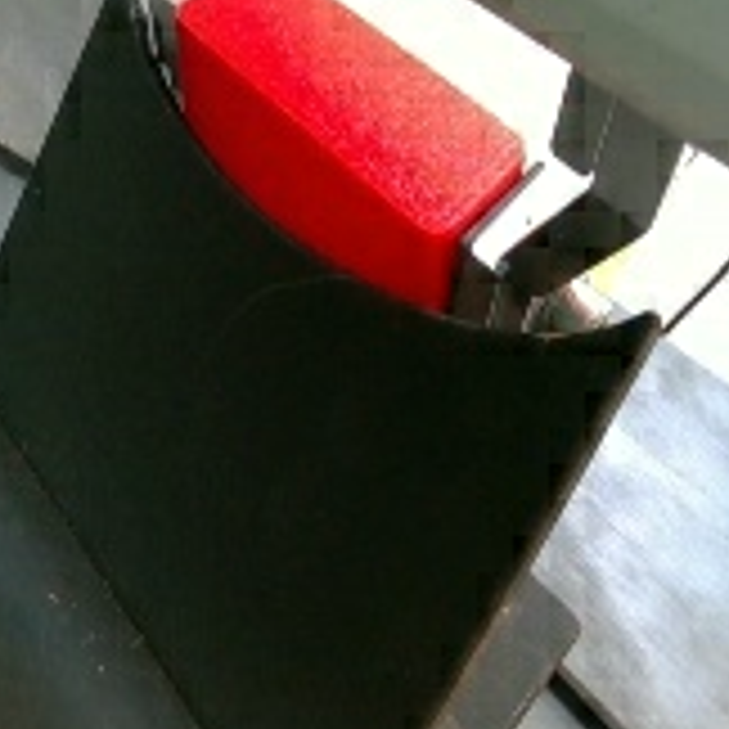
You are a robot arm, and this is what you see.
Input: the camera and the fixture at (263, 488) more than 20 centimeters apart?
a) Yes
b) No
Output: b) No
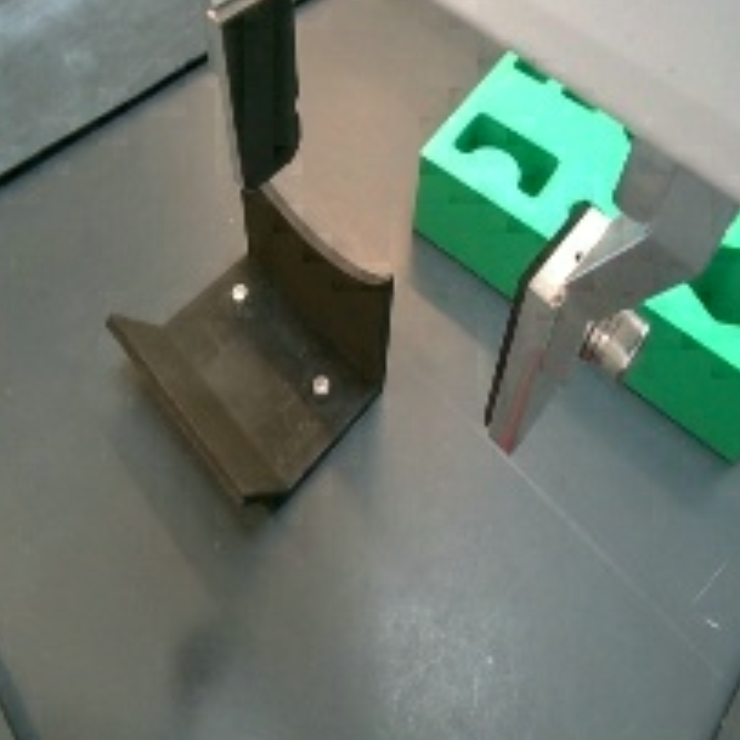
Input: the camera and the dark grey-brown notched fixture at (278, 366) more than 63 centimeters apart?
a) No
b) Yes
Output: a) No
